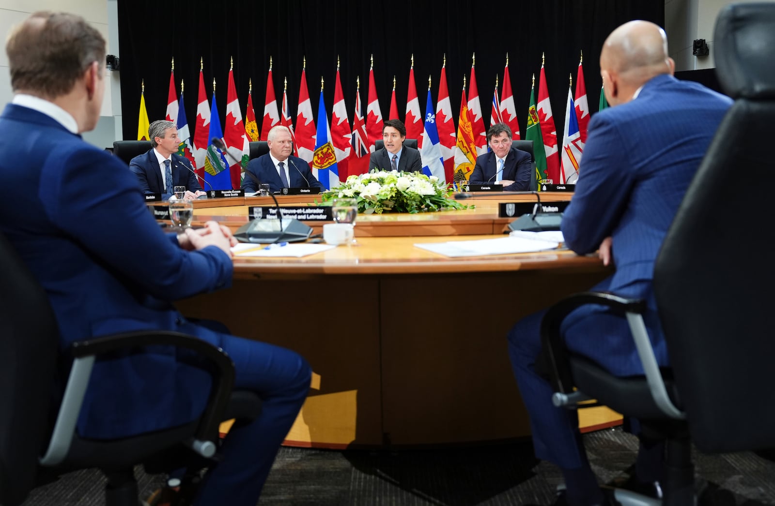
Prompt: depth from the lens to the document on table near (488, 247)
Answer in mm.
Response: It's roughly 2742 mm from the lens.

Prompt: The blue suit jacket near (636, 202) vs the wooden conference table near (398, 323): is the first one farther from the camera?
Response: no

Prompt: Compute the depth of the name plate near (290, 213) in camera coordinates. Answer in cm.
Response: It's roughly 332.7 cm from the lens.

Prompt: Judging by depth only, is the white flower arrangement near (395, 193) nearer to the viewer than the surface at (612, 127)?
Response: no

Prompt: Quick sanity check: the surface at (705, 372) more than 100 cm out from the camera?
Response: yes

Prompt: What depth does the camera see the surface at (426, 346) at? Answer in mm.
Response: The camera is 3108 mm from the surface at (426, 346).

